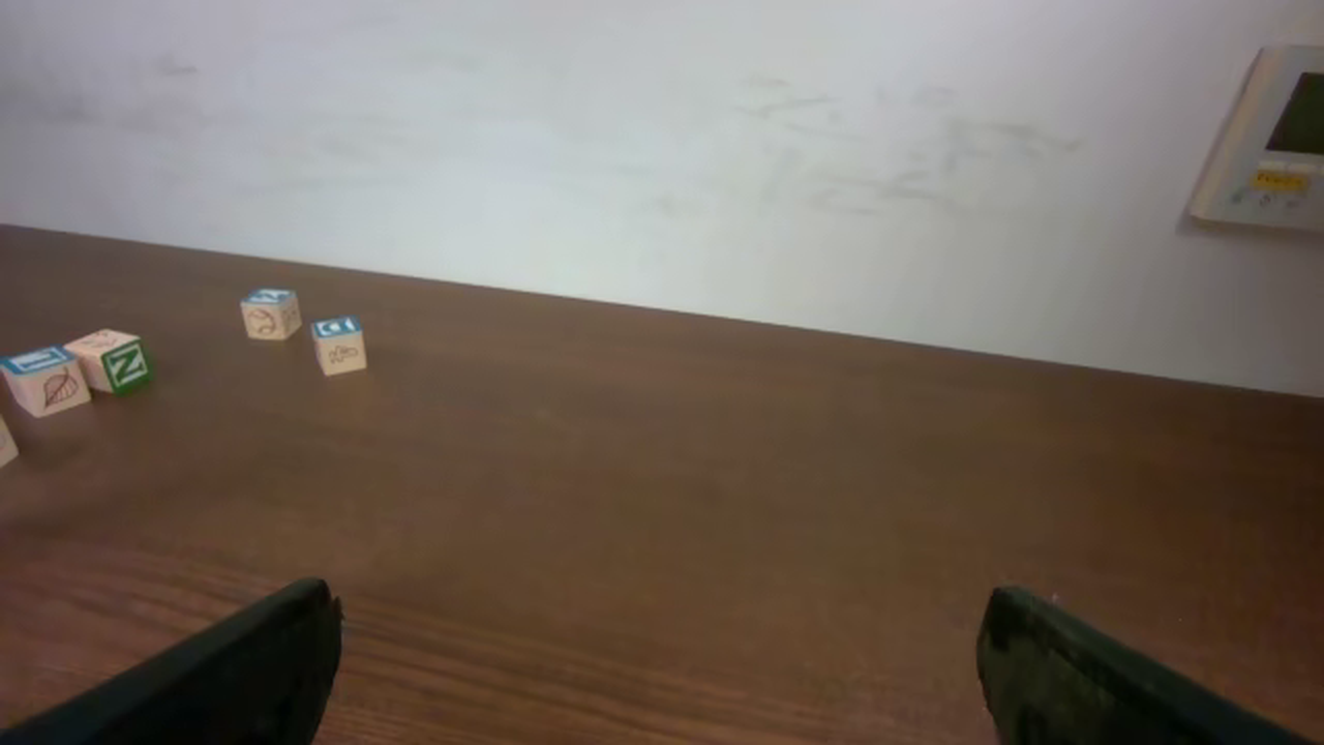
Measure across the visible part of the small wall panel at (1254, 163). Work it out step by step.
Physical size ≈ 12.4 cm
Opposite edges: (1254, 58), (1254, 226)
Apparent size = 226 − 58 = 168 px
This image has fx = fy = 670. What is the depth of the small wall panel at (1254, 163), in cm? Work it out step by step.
Depth = focal length × physical size ÷ apparent size = 670 × 12.4 ÷ 168 = 49.5 cm
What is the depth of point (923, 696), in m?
0.286
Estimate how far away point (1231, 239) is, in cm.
53.2
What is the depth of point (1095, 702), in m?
0.071
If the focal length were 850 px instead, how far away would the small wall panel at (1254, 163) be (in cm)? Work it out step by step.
Depth = focal length × physical size ÷ apparent size = 850 × 12.4 ÷ 168 = 62.7 cm
